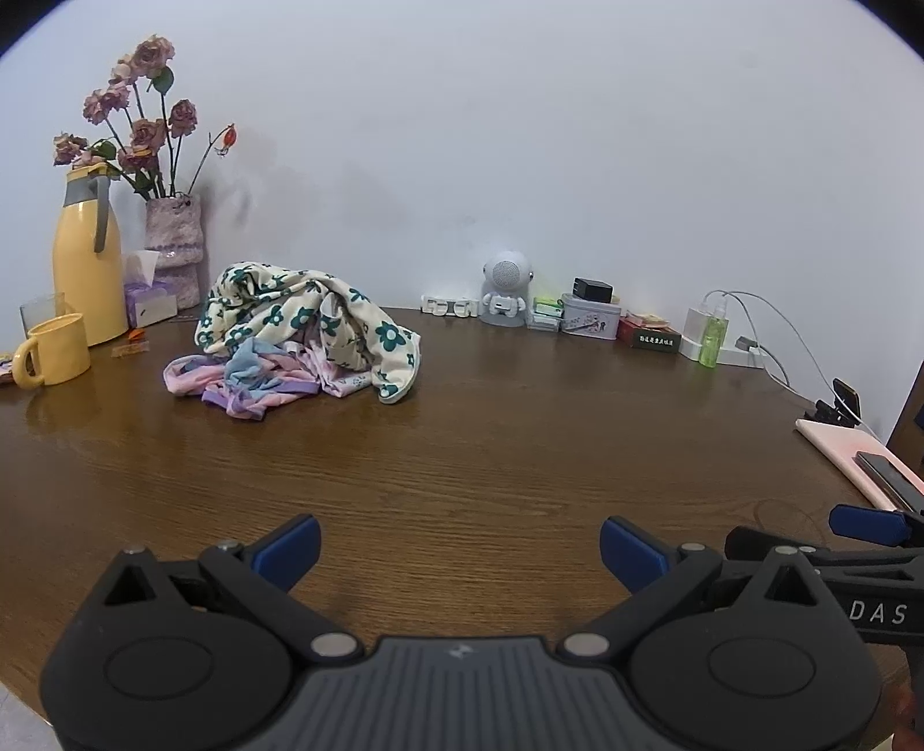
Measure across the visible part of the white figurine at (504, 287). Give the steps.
Real size ≈ 8.3 cm
Edges: (483, 285), (526, 290)
Apparent size = √((526 − 483)² + (290 − 285)²) = 43 px
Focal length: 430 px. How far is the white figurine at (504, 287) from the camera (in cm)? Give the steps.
Distance = focal length × real size ÷ apparent size = 430 × 8.3 ÷ 43 = 83.0 cm
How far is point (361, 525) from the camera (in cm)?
25.9
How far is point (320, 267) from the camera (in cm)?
83.7
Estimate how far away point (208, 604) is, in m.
0.08
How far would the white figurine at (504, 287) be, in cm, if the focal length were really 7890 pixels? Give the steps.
Distance = focal length × real size ÷ apparent size = 7890 × 8.3 ÷ 43 = 1523.0 cm
